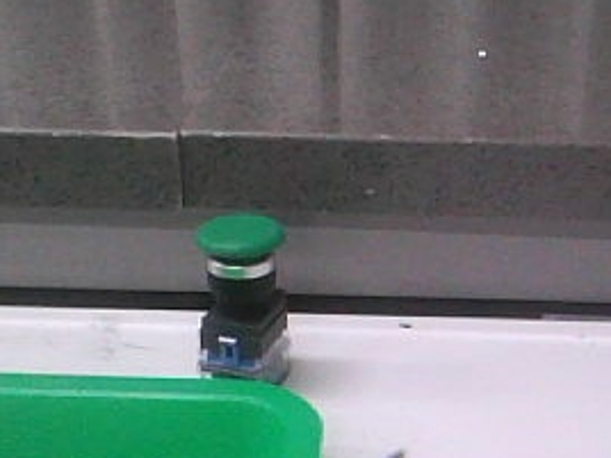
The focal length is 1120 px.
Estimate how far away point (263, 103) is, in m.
0.562
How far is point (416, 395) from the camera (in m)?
0.495
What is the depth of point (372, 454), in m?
0.453
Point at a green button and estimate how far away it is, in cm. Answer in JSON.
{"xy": [238, 238], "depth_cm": 46.1}
